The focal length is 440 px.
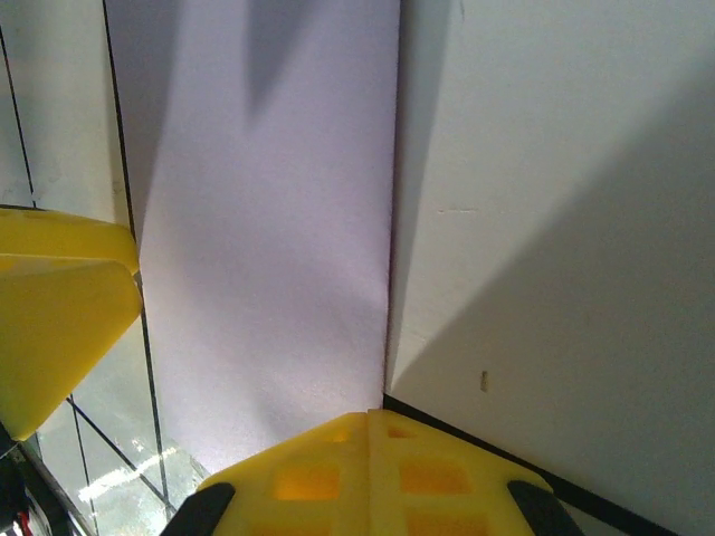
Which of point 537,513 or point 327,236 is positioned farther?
point 327,236

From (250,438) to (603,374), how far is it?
99mm

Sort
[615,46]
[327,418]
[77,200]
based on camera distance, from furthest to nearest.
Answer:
[77,200]
[327,418]
[615,46]

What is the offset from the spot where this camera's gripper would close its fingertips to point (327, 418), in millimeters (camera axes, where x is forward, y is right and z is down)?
(10, -9, 0)

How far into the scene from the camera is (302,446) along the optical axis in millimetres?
75

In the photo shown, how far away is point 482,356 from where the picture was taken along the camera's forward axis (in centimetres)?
7.4

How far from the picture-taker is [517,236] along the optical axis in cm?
6.6

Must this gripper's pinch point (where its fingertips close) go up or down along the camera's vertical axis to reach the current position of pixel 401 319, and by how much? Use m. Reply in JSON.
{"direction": "up", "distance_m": 0.026}

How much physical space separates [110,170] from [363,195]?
0.11 m

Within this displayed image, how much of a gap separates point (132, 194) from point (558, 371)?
13.3cm

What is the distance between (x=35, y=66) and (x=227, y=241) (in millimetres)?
129

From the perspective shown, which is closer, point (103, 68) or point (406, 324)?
point (406, 324)

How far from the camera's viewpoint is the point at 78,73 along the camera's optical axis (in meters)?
0.15

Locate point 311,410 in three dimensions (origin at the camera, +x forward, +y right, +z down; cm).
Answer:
(10.7, -1.1, 3.3)

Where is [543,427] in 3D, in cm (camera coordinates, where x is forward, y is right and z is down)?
(7.0, 3.0, 2.5)

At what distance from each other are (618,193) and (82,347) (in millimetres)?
108

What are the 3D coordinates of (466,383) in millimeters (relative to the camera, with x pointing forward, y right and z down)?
(77, 19, 19)

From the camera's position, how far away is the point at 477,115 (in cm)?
6.5

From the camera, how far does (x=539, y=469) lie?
7.2cm

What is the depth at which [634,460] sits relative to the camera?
62 mm

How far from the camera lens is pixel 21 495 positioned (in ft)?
1.17

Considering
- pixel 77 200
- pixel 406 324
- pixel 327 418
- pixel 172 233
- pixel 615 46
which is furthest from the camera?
pixel 77 200

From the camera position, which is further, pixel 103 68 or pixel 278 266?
pixel 103 68

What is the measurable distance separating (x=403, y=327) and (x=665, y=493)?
0.149 feet

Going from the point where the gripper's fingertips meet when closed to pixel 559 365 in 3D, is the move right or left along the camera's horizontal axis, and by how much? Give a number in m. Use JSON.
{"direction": "right", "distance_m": 0.028}

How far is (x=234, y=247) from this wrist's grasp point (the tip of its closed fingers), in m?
0.06

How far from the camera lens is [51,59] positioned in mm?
158
